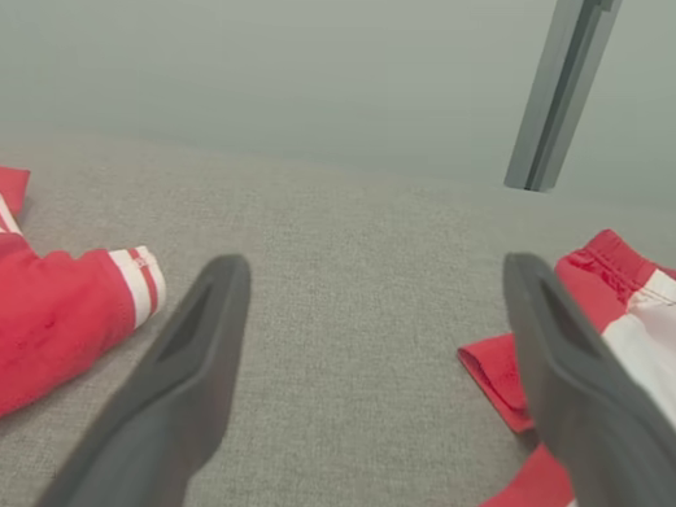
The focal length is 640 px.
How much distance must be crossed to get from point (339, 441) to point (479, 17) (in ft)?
1.862

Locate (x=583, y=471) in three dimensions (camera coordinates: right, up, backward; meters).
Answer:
(0.029, -0.026, -0.074)

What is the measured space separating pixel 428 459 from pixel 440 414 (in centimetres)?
2.4

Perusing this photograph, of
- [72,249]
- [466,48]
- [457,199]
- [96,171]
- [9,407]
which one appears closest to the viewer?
[9,407]

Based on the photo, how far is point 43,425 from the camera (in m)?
0.235

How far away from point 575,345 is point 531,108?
0.699 meters

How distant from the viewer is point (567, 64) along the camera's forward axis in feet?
2.355

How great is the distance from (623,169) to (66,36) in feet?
2.164

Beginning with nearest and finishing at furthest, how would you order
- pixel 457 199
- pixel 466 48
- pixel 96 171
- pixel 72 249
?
pixel 72 249 < pixel 96 171 < pixel 457 199 < pixel 466 48

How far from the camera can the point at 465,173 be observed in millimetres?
765

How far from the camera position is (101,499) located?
0.222 ft

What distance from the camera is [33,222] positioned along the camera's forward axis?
0.335 meters

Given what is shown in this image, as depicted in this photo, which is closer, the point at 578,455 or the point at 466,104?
the point at 578,455

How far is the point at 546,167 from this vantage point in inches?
30.22

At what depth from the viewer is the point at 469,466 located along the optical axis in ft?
0.788

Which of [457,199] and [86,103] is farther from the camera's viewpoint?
[86,103]

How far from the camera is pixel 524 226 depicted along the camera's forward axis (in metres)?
0.416

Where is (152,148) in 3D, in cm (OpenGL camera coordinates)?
(-12.2, 7.0, -43.3)

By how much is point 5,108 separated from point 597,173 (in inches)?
27.46

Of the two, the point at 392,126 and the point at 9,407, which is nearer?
the point at 9,407

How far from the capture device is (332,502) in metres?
0.224

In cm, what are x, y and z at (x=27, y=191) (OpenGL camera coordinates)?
(-16.9, 3.4, -36.1)

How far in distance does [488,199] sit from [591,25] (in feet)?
1.226
